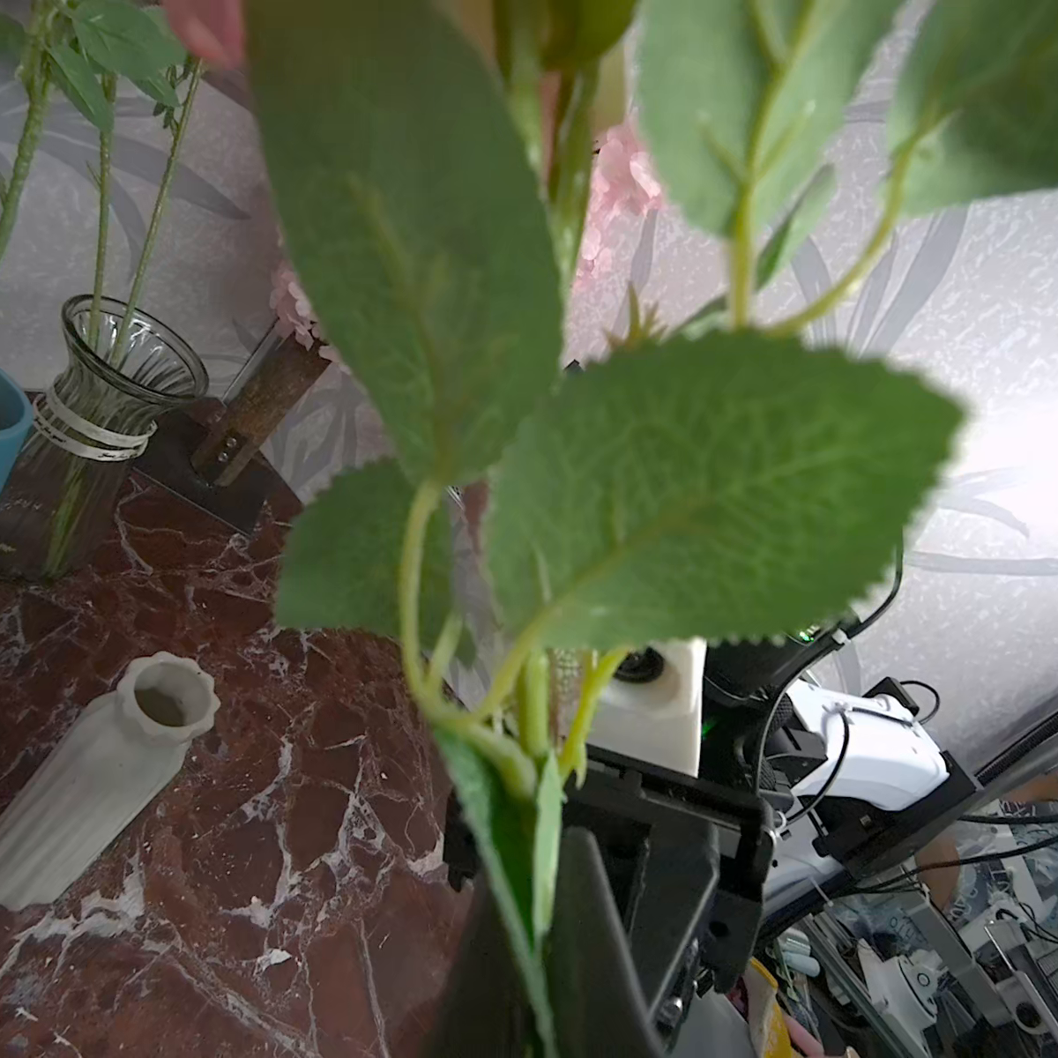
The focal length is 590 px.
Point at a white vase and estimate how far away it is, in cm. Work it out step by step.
Position in the image: (115, 758)
Endpoints: (54, 750), (132, 819)
Apparent span = sqrt((132 - 54)^2 + (819 - 750)^2) = 104 px
True span: about 5.5 cm
Distance = focal length * true span / apparent span = 590 * 5.5 / 104 = 31.2 cm
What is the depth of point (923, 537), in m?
0.707
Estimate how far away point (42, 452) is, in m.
0.432
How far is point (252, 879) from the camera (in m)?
0.476
